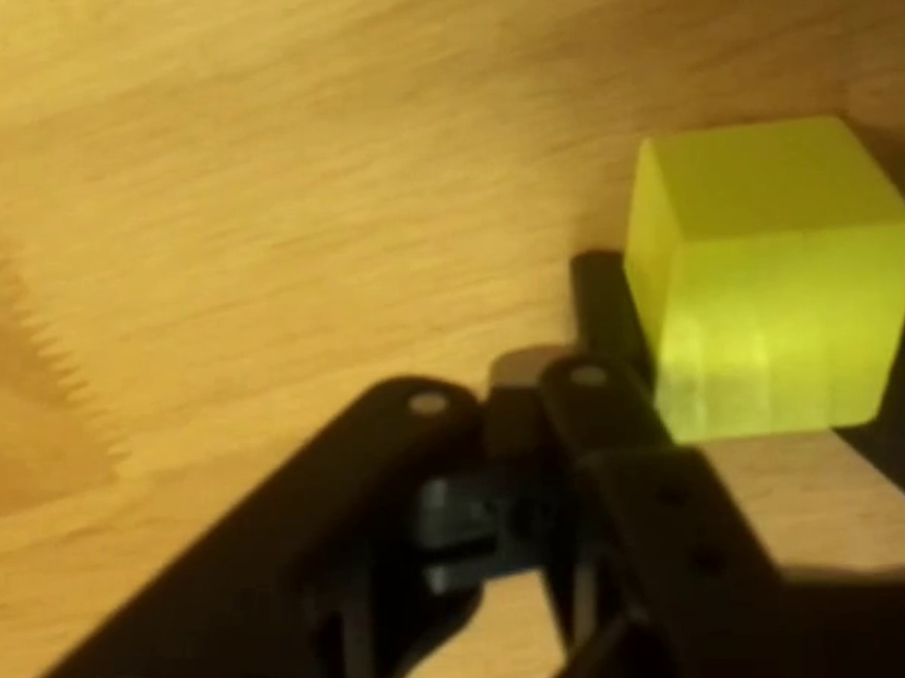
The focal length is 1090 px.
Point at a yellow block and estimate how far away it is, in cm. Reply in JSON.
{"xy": [779, 278], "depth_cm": 13.0}
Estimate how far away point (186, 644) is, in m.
0.09
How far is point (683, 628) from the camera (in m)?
0.08
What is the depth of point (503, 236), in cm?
17.1
